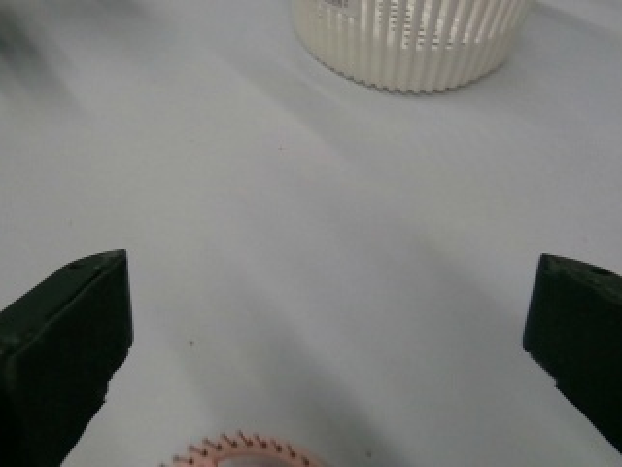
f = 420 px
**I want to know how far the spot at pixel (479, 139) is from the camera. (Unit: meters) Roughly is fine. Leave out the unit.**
0.23

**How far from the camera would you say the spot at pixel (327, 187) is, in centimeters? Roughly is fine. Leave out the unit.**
22

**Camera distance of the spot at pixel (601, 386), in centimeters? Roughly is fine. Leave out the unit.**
8

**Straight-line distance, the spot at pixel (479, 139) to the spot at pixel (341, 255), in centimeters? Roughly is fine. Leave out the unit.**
10

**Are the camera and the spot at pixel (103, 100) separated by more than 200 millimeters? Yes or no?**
Yes

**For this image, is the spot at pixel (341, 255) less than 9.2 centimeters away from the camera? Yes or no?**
No

